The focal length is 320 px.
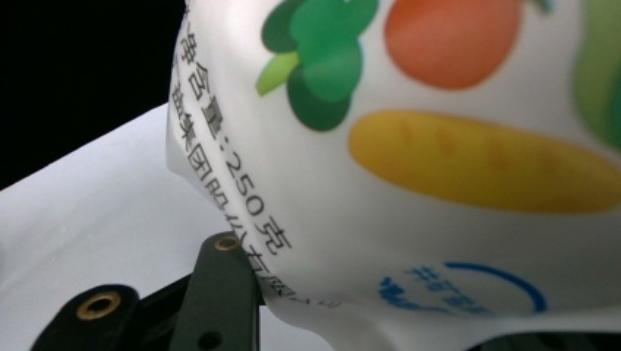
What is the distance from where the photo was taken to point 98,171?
0.925 ft

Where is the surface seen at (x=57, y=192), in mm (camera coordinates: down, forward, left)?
(14, 273, 218)

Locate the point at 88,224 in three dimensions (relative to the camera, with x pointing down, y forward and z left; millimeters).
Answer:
(35, 229, 160)

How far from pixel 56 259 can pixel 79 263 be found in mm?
24

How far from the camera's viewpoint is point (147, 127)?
1.050ft

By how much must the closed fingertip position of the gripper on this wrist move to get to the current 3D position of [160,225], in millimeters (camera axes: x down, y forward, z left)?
(25, 97, 107)

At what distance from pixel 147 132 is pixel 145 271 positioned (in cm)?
17.5

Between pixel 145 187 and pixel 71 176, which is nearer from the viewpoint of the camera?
pixel 145 187

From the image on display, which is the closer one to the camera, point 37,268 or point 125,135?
point 37,268

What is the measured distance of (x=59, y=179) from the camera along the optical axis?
0.290 metres

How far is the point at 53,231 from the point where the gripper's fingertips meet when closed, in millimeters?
235

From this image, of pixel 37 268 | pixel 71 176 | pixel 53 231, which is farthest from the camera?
pixel 71 176

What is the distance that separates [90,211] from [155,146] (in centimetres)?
7.6

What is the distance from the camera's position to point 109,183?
0.263 metres

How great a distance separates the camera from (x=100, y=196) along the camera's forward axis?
25.2 cm

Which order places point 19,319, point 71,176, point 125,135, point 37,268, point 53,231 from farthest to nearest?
1. point 125,135
2. point 71,176
3. point 53,231
4. point 37,268
5. point 19,319

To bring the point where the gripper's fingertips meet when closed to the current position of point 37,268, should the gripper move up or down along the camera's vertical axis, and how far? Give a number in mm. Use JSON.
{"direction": "down", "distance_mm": 53}

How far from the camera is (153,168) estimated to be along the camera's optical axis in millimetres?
262

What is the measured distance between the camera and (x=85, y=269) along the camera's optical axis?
197 millimetres

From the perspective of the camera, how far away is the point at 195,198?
22.0 cm

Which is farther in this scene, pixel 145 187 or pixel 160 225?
pixel 145 187

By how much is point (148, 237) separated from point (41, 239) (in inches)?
3.84

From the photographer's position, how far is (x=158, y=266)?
184mm

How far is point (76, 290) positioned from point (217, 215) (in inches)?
3.57

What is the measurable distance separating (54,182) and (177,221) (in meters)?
0.169

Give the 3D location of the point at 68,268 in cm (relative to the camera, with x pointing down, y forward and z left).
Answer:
(5.9, 20.1, 15.4)
